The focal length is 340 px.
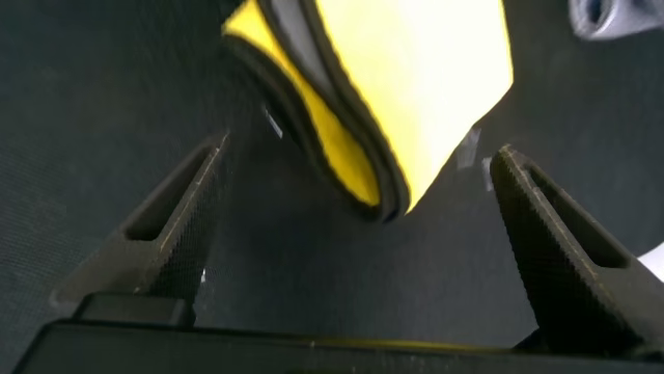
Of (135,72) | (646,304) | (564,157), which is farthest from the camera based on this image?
(564,157)

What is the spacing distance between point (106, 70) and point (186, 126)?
4.2 centimetres

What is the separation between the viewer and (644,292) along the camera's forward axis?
78 mm

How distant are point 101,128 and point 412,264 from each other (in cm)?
20.8

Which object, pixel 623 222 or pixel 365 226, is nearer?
pixel 365 226

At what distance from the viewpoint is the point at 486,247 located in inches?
10.79

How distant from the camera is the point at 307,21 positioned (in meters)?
0.12

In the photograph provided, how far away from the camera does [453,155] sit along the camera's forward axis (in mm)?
245

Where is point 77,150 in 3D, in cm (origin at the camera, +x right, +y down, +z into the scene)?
(-11.5, -1.6, 15.4)

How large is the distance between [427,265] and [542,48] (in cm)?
19.5

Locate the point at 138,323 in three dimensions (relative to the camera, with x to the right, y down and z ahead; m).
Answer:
(-0.036, 0.026, 0.064)

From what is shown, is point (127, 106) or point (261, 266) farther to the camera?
point (261, 266)

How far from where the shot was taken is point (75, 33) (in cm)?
14.7

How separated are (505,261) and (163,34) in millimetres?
299

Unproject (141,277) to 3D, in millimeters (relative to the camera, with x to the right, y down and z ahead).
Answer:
(-42, 21, 76)

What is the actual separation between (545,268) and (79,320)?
114mm

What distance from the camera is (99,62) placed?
15.2cm

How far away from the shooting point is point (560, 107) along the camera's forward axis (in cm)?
28.4

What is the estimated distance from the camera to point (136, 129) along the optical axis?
0.16m

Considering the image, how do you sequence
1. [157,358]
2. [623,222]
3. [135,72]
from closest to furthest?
[157,358] < [135,72] < [623,222]

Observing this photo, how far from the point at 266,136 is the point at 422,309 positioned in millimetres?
176

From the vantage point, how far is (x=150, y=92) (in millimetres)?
162

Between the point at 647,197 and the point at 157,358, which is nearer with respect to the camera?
the point at 157,358
